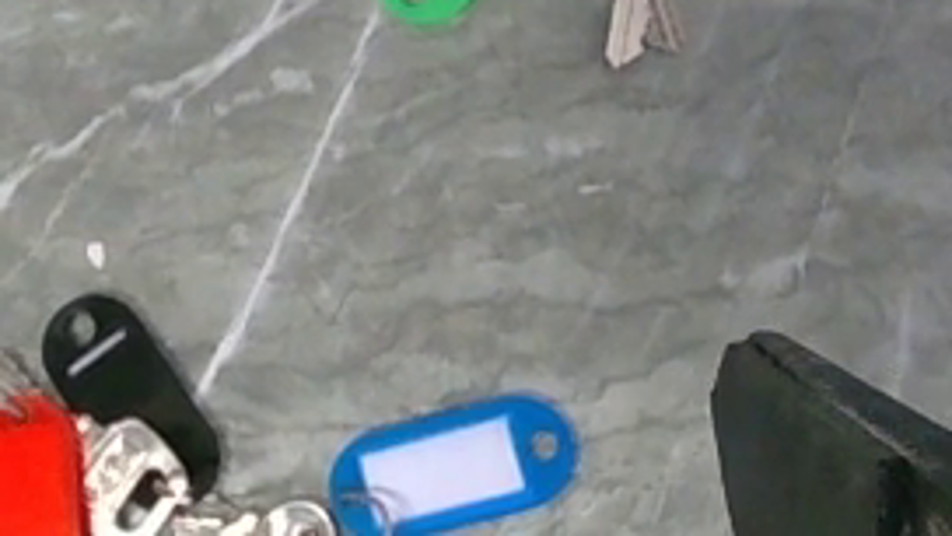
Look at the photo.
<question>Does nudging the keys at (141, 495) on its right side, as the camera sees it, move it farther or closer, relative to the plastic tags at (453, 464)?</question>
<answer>Farther.</answer>
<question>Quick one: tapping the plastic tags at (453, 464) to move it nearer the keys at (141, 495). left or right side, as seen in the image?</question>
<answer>Right.</answer>
